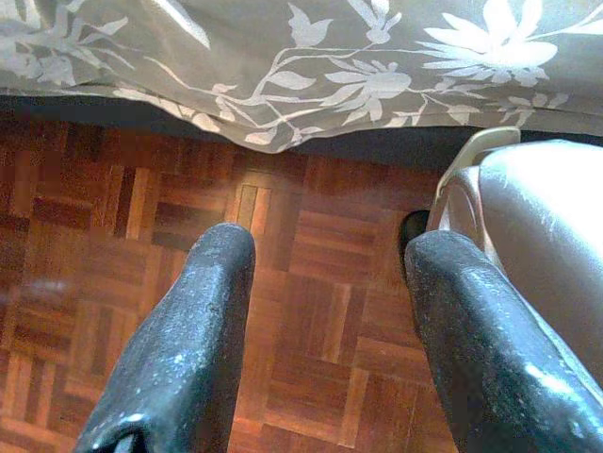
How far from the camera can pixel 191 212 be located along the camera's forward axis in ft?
2.211

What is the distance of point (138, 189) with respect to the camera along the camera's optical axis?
69.6cm

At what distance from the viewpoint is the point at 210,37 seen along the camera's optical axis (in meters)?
0.244

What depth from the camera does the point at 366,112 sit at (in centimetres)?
33.3

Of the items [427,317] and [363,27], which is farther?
[363,27]

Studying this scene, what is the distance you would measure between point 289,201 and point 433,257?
55.8cm

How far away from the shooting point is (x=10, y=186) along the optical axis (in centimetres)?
75.5

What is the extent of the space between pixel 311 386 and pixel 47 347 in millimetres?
530

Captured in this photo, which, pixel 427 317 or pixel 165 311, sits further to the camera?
pixel 427 317

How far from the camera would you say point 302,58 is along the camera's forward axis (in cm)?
26.7

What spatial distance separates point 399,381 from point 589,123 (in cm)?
47.0

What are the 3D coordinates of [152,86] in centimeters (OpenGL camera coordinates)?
(-13.7, 12.8, -34.5)

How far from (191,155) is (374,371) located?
1.596 ft

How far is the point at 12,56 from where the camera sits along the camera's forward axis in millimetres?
328

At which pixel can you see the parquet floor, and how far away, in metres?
[95,284], 0.719 metres

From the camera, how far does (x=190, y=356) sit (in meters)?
0.056

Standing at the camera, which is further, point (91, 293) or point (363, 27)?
point (91, 293)

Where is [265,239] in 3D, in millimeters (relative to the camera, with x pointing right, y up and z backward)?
(-62, -24, -649)
